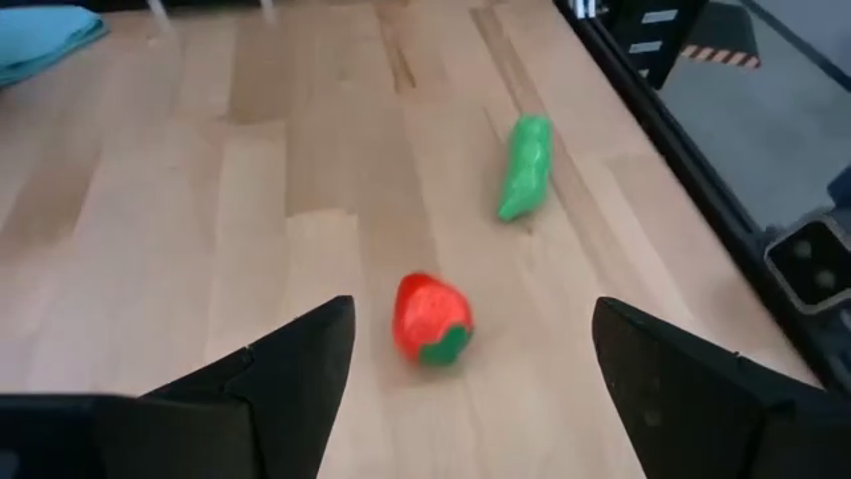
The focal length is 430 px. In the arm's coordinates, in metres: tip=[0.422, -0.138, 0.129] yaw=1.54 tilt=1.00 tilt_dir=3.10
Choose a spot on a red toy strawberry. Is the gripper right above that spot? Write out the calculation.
Red toy strawberry: pixel (432, 318)
Going straight down, the gripper lands at: (448, 443)
Error right in the picture ≈ -0.007 m
Error up in the picture ≈ 0.047 m
Picture right, in the arm's axes = (cos(yaw), sin(yaw)) = (cos(1.54), sin(1.54)) = (0.031, 1.000)
Picture up, in the arm's axes = (-sin(yaw), cos(yaw)) = (-1.000, 0.031)
Move = error right × picture right + error up × picture up = -0.007 × (0.031, 1.000) + 0.047 × (-1.000, 0.031) = (-0.047, -0.006) m
New position = tip + move = (0.422, -0.138) + (-0.047, -0.006) = (0.375, -0.144) m
Length of the move = √((-0.047)² + (-0.006)²) = 0.047 m
Lined up (within 0.02 m)? 0.047 ≥ 0.02, so no
